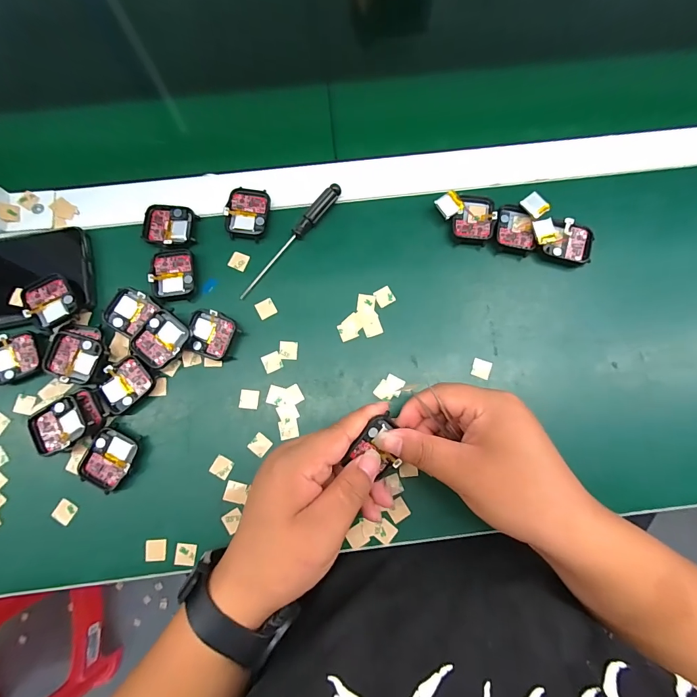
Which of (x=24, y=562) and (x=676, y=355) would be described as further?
(x=676, y=355)

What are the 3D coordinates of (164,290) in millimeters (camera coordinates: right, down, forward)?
(-159, -50, 321)

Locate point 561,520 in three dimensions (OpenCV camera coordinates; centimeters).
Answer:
(12.3, 9.9, 21.4)

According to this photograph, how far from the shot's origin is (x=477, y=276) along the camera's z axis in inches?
13.18

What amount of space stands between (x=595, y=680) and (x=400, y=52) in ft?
3.71

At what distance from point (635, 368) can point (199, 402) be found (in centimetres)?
37.2

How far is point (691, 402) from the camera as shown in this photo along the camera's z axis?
1.026 ft

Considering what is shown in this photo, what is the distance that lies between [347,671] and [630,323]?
0.35m

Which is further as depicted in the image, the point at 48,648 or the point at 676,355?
the point at 48,648

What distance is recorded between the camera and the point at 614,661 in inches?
8.20

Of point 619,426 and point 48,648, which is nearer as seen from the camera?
point 619,426

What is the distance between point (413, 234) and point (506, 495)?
22.6cm

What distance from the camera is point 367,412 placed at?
263 millimetres

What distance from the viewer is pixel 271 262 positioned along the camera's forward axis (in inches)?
13.14

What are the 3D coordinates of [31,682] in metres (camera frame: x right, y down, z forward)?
(-0.762, 0.802, 0.893)

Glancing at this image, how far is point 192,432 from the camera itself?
30.5cm

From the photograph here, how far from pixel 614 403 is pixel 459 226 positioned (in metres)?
0.20

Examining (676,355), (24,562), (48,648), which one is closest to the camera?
(24,562)

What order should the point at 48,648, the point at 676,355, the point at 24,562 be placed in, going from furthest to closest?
the point at 48,648, the point at 676,355, the point at 24,562

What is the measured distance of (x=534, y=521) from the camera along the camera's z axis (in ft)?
0.72

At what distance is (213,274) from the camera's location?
0.33 metres

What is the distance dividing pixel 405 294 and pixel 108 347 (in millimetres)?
258

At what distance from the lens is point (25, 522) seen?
294 millimetres
